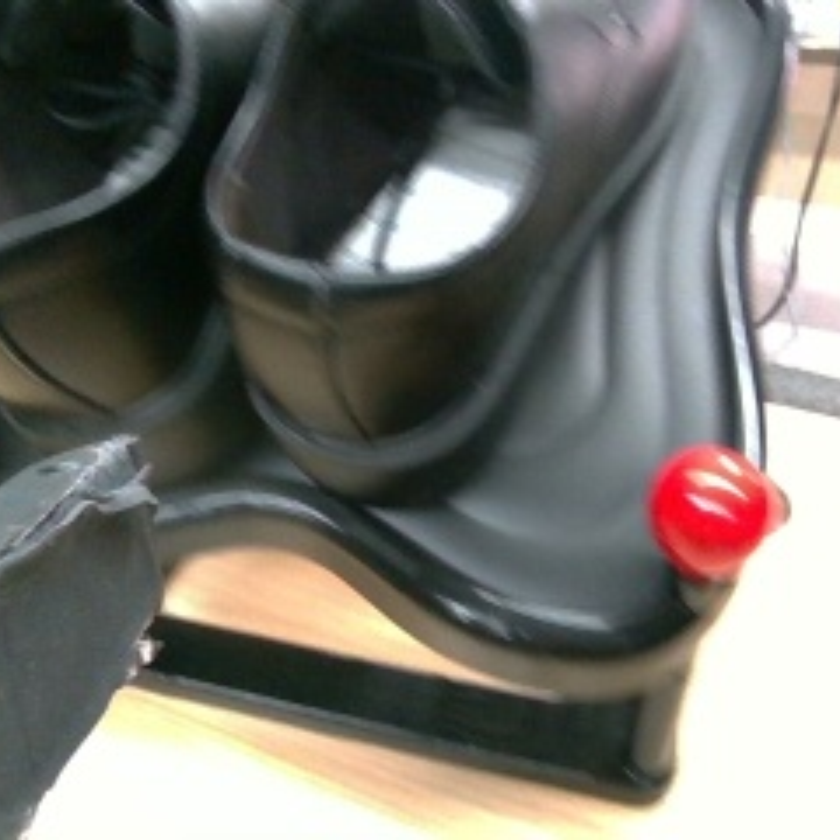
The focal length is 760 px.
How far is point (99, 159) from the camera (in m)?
0.248
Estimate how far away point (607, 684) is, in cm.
20.2
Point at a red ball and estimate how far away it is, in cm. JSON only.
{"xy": [708, 509], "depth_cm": 18.5}
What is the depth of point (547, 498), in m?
0.215
